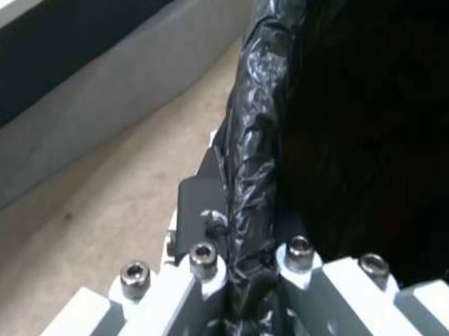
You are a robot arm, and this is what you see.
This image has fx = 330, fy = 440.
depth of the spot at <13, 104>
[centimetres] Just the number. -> 58.3
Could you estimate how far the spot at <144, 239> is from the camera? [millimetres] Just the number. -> 625
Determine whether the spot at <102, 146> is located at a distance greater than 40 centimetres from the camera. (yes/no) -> yes
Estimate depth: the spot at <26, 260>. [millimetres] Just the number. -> 619
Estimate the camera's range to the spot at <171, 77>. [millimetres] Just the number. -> 903
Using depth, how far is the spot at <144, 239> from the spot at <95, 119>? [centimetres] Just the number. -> 28.4
